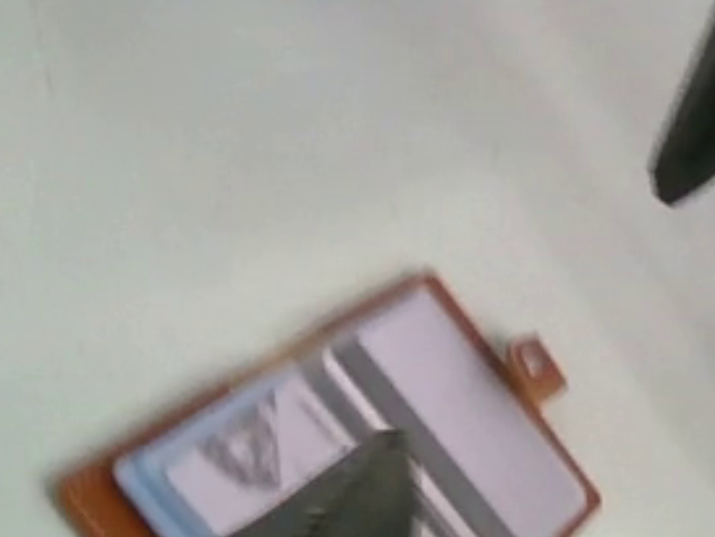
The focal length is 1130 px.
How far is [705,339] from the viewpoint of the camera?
1.586 ft

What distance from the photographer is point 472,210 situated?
445mm

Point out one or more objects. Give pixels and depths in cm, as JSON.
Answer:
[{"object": "card holder", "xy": [454, 383], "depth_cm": 37.5}]

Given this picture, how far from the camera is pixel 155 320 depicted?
341mm

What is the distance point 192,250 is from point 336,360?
5.4cm

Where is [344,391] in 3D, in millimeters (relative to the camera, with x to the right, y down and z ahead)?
(-2, 37, 351)

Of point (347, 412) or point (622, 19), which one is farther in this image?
point (622, 19)

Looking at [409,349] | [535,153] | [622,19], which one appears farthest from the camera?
[622,19]

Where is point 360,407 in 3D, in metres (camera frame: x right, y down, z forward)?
(0.002, 0.042, 0.349)

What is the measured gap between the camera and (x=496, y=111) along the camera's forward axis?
0.487 metres

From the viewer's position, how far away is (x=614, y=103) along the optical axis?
0.547 m

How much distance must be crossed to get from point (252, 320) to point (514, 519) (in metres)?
0.102

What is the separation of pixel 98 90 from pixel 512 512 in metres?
0.183

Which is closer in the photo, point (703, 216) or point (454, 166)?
point (454, 166)

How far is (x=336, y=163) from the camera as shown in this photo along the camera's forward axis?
1.370 feet

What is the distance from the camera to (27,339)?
1.048 ft

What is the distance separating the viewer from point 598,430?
0.413 m

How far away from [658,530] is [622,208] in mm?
161
